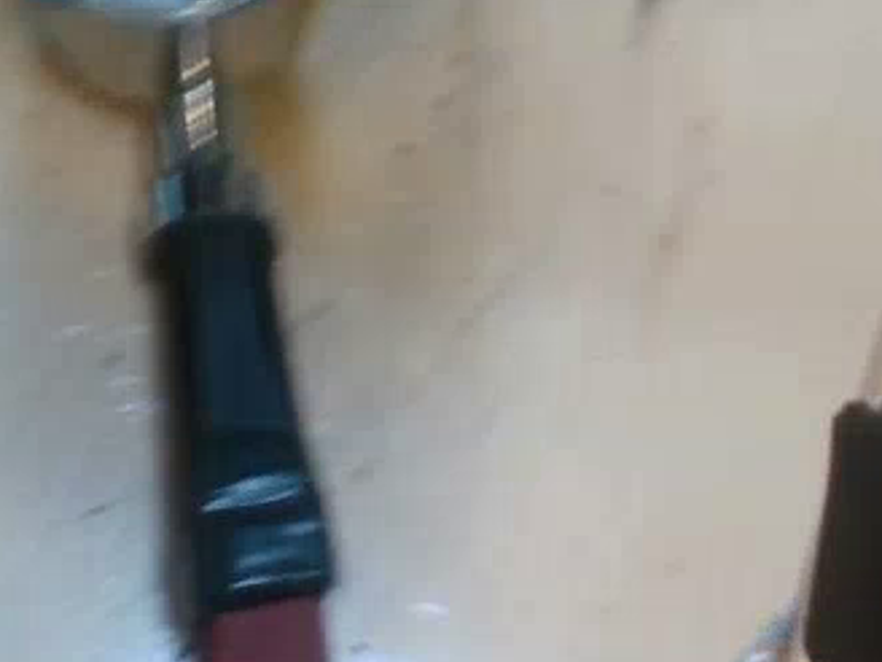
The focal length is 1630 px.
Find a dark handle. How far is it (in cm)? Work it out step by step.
Position in the image: (259, 534)
Edges: (204, 215), (268, 602)
Span in pixels = √((268 − 204)² + (602 − 215)²) = 392 px
True span ≈ 7.2 cm
Depth = focal length × true span ÷ span in pixels = 1630 × 7.2 ÷ 392 = 29.9 cm
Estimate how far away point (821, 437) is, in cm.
31.8
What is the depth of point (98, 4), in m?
0.30
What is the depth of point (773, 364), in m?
0.32
